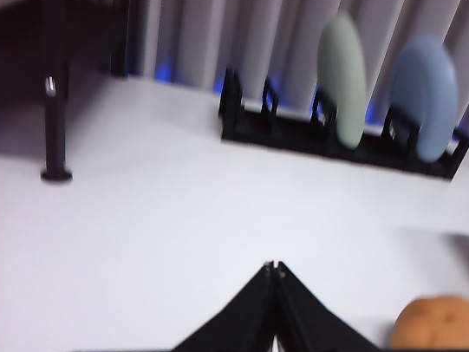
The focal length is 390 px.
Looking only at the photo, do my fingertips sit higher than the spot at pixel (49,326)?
Yes.

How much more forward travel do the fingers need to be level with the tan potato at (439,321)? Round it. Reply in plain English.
Depth-wise, along the approach, the tan potato at (439,321) lies in front of the fingers by 11 cm.

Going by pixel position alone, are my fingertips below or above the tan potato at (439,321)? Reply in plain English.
The fingertips appear above the tan potato at (439,321) in the image.

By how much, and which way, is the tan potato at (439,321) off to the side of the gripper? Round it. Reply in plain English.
The left/right displacement of the tan potato at (439,321) relative to the tool tip is 11 cm right.

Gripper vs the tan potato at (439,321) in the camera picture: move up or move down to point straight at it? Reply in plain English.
To line up on the tan potato at (439,321), the camera view shows the gripper should go down.

